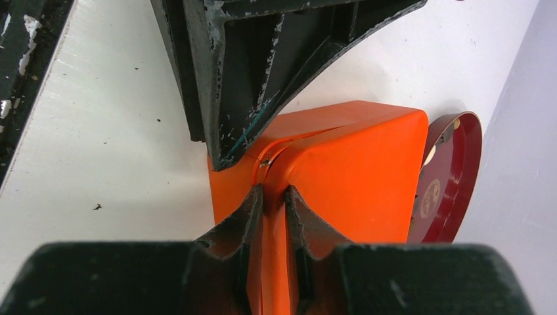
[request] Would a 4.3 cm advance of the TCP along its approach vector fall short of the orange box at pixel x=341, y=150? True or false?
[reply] false
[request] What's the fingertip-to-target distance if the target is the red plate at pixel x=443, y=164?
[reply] 42.6 cm
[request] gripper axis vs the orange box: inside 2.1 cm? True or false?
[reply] false
